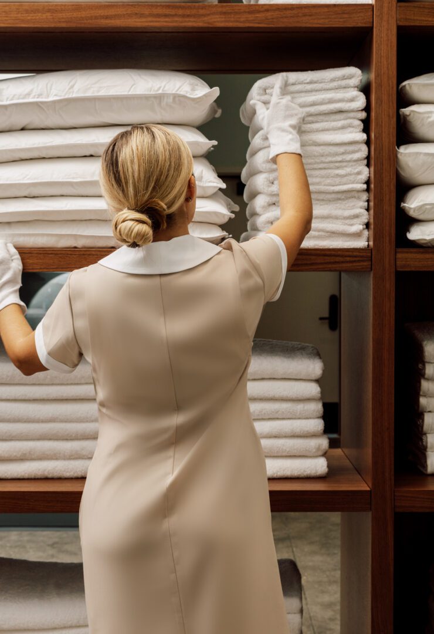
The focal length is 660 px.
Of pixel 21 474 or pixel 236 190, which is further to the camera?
pixel 236 190

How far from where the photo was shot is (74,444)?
143cm

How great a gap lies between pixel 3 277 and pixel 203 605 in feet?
2.21

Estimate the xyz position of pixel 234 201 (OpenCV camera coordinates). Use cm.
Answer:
(10, -70, 399)

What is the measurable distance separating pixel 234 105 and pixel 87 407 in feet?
7.00

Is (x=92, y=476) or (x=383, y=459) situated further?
(x=383, y=459)

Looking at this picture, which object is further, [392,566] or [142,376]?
[392,566]

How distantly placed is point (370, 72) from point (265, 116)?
0.22 meters

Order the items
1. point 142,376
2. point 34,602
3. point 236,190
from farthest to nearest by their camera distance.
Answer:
point 236,190
point 34,602
point 142,376

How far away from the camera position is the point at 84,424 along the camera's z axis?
4.73 ft

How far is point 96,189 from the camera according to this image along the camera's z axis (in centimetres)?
133

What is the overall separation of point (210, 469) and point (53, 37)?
90 cm

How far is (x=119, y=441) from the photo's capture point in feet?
3.51

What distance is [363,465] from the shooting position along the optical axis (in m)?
1.42

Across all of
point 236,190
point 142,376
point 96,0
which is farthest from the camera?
point 236,190

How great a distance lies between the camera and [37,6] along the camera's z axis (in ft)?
4.12

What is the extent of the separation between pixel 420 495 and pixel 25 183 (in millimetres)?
1004

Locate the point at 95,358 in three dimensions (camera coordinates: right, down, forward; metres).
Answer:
(-0.19, 0.07, 1.05)

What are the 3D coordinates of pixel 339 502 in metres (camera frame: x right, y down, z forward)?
(0.25, 0.37, 1.34)

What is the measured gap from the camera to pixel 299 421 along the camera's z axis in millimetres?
1435

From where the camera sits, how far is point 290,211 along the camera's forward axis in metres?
1.18

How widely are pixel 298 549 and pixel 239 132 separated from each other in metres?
2.04

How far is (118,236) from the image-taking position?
3.10ft
